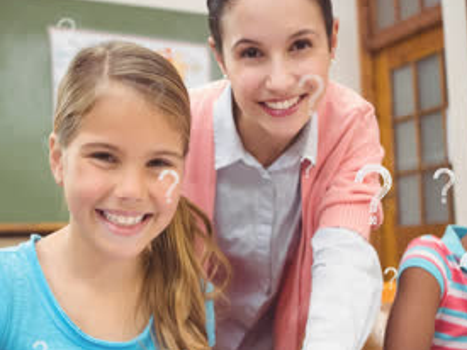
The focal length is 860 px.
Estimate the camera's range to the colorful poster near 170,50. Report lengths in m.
Estimated at 2.650 metres.
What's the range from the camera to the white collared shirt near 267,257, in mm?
The white collared shirt near 267,257 sits about 1210 millimetres away.
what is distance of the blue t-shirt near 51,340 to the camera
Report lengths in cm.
The camera is 100.2 centimetres from the blue t-shirt near 51,340.
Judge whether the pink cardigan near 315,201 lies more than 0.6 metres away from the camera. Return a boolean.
True
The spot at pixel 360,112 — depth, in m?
Its depth is about 1.189 metres.
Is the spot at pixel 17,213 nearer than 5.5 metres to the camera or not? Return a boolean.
True
